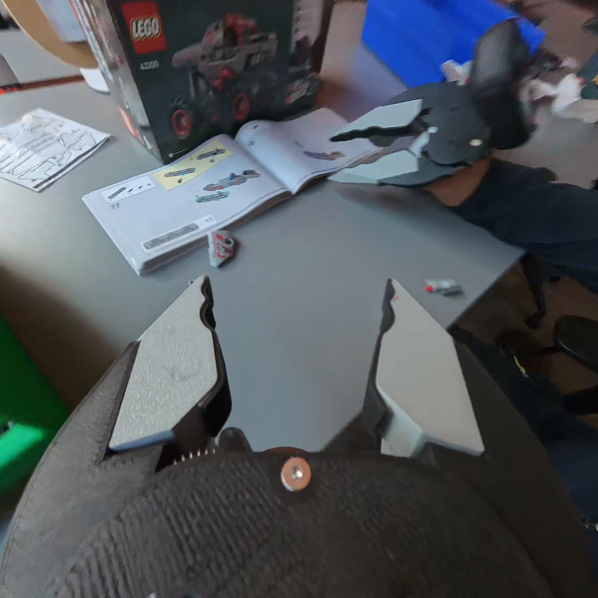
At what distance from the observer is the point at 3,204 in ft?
0.84

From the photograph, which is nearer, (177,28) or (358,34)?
(177,28)

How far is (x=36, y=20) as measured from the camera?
9.85 inches

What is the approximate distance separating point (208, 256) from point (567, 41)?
132.3 cm

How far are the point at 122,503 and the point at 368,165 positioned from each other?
0.32 metres

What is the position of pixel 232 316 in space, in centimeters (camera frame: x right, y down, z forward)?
(-6.3, 1.6, 23.6)

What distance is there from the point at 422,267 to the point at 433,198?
0.13 meters

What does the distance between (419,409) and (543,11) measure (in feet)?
5.29

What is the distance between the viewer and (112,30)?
20.7 centimetres

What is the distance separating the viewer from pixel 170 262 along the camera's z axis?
0.25m

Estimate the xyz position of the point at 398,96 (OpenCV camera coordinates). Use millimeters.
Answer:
(105, -214, 266)

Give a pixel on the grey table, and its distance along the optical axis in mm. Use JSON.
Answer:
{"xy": [291, 323], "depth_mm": 241}

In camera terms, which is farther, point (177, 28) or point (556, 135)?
point (556, 135)

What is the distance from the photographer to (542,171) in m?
0.29

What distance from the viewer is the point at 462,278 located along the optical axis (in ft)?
0.97

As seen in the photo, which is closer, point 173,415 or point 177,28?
point 173,415

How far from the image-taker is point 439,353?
83 millimetres

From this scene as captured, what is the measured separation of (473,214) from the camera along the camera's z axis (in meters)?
0.32
